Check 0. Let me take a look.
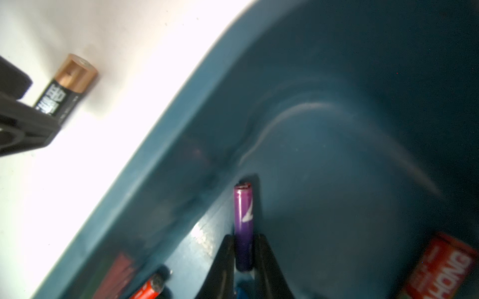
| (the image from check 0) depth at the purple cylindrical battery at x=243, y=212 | 87 millimeters |
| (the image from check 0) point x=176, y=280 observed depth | 102 millimeters |
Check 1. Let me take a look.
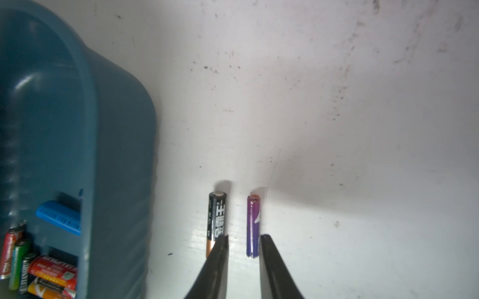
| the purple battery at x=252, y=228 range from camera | 127 millimeters |
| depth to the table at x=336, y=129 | 125 millimeters |
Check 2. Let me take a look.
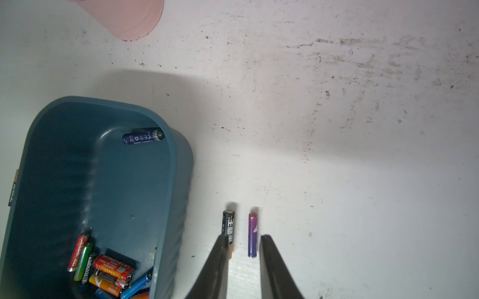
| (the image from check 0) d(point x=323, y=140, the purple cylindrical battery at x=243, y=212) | 55 millimeters |
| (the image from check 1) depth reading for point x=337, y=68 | 123 millimeters |
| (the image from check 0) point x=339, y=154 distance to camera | 89 millimeters |
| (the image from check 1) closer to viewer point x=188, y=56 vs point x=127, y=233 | point x=127, y=233 |
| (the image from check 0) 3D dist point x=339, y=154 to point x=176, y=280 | 117 millimeters |
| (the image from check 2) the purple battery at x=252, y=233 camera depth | 188 millimeters |
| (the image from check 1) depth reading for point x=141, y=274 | 135 millimeters |
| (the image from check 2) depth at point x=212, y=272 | 68 millimeters |
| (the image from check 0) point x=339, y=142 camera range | 88 millimeters |
